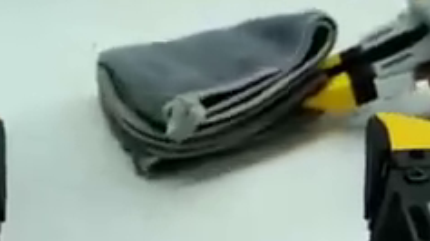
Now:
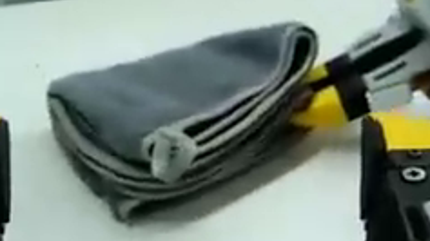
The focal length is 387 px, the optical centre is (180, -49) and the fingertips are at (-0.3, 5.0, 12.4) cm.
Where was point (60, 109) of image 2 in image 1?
[105, 76]
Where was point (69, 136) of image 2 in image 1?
[110, 100]
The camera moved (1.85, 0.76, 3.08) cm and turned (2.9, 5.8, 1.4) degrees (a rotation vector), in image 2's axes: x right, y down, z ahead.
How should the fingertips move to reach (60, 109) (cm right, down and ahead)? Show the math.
Same point in image 1: (105, 76)
Lens distortion: too large to triangulate
Estimated depth: about 26.6 cm
Right of the camera: about -9.0 cm
Down from the camera: about 12.0 cm
From the fingertips = (right, down, depth) - fingertips = (-9.0, 12.0, 26.6) - (-0.3, 5.0, 12.4) = (-8.7, 7.0, 14.2) cm
Is that point where the fingertips would close? no
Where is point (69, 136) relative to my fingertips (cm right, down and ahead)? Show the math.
Same point in image 1: (110, 100)
Lens distortion: too large to triangulate
Estimated depth: about 25.1 cm
Right of the camera: about -8.0 cm
Down from the camera: about 13.5 cm
From the fingertips = (right, down, depth) - fingertips = (-8.0, 13.5, 25.1) - (-0.3, 5.0, 12.4) = (-7.7, 8.5, 12.7) cm
Is that point where the fingertips would close? no
